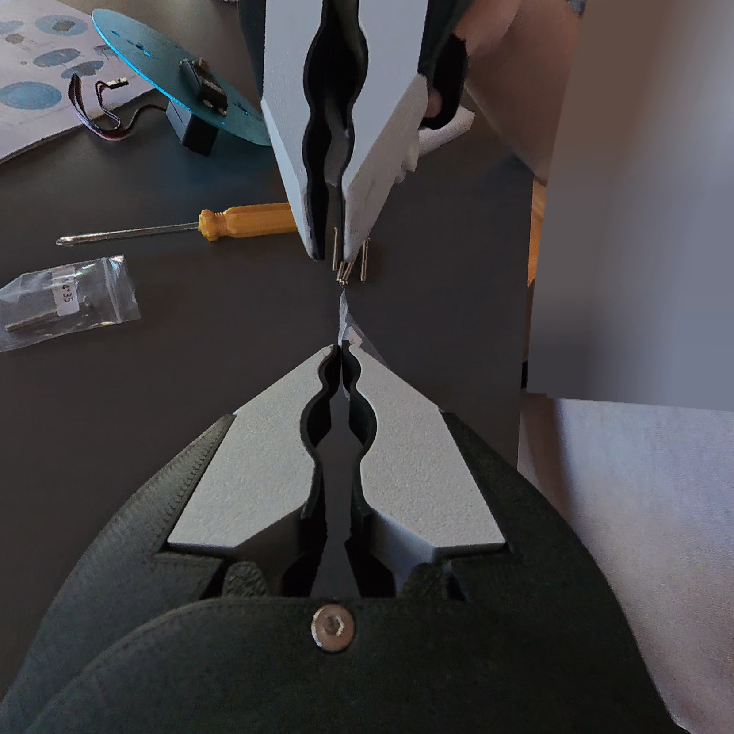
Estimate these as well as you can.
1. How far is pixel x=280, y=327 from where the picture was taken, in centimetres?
19 cm
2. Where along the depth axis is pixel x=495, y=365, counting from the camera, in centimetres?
21 cm
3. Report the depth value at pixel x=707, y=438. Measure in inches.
6 in
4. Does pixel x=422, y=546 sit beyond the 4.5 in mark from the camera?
No
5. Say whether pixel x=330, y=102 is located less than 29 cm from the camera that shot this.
Yes
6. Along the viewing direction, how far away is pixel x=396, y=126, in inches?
5 in
